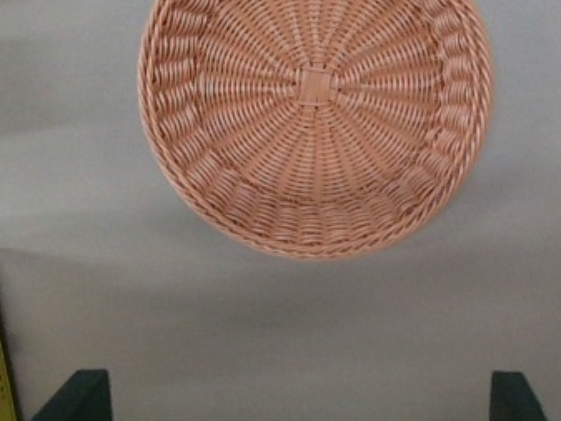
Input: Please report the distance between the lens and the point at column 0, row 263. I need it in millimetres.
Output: 663 millimetres.
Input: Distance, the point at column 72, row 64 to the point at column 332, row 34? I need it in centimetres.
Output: 23.8 centimetres.
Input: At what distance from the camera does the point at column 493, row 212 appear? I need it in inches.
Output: 23.2 inches.
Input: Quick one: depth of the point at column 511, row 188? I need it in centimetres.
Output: 58.3 centimetres.
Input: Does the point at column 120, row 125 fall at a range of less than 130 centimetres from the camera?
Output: Yes.
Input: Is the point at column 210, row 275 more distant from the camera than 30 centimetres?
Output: Yes.
